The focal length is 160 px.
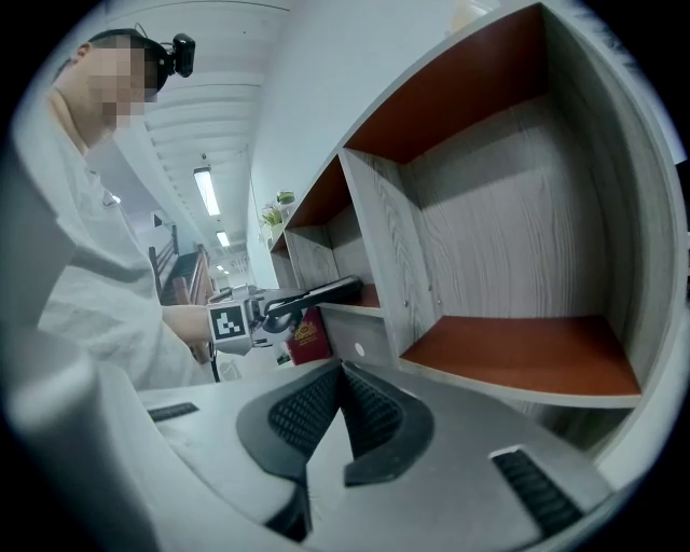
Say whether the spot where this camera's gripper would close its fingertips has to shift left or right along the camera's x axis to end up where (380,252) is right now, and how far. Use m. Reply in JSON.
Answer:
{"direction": "right", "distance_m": 0.044}

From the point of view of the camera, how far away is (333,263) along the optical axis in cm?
48.6

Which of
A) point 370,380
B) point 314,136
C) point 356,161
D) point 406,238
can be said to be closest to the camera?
point 370,380

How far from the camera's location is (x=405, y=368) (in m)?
0.172

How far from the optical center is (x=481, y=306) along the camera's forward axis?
0.195 metres

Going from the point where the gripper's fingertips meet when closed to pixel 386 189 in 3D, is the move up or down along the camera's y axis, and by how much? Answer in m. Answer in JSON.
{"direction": "up", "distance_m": 0.168}

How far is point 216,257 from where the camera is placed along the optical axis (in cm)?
367.4

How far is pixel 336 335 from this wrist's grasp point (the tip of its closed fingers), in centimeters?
53.9

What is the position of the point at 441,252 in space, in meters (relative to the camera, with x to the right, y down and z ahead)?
(0.146, -0.035, 0.230)

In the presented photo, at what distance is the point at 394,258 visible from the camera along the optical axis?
7.56 inches

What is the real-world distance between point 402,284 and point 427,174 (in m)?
0.176

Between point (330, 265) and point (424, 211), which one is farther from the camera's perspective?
point (330, 265)

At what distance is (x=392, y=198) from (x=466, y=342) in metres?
0.204

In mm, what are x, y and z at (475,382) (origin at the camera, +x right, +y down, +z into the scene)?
(113, 94, 104)

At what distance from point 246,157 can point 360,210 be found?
2.357 meters

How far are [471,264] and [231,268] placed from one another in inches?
196.61

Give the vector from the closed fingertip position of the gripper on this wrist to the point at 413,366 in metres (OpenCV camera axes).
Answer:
(0.081, 0.049, 0.054)

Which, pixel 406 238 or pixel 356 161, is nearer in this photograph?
pixel 356 161

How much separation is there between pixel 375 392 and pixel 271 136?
119.0 centimetres

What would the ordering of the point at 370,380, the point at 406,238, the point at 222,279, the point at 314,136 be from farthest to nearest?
the point at 222,279 > the point at 314,136 > the point at 406,238 > the point at 370,380

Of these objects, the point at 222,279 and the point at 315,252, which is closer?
the point at 315,252

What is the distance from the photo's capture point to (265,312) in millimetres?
255

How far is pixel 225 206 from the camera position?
7.950 ft

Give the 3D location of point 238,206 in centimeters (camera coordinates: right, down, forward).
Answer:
(-203.9, -129.6, 261.1)

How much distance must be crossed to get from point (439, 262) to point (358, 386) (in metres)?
0.223

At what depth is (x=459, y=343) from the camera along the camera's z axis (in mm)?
164

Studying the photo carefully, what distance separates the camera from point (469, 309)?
0.210 meters
